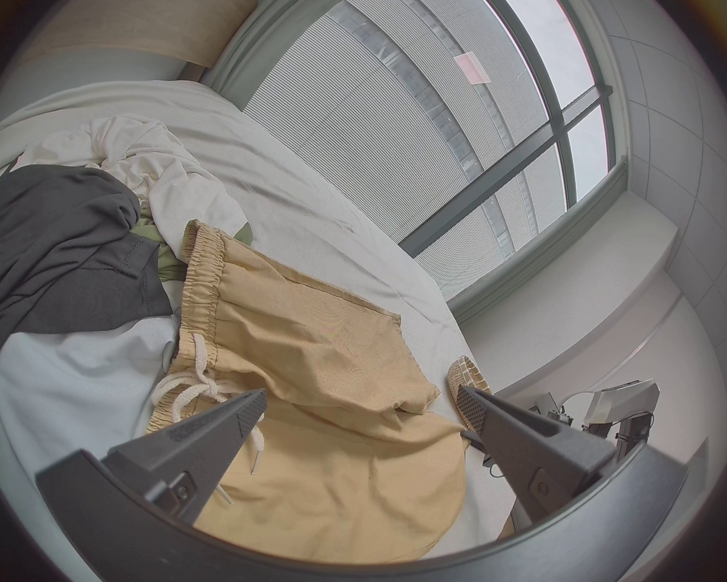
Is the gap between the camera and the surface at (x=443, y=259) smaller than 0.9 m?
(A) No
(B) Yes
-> A
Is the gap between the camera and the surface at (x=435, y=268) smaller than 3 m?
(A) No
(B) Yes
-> B
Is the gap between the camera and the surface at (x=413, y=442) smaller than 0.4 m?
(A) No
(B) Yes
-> B
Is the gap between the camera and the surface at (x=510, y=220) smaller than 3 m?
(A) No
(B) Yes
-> B
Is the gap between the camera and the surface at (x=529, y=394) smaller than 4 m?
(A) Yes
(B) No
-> A
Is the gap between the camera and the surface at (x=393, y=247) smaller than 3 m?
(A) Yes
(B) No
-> A
